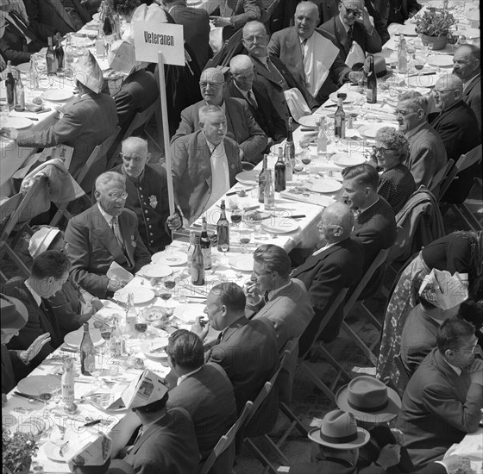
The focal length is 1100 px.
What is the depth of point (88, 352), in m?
6.824
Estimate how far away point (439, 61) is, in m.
12.188
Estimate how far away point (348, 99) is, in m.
11.219
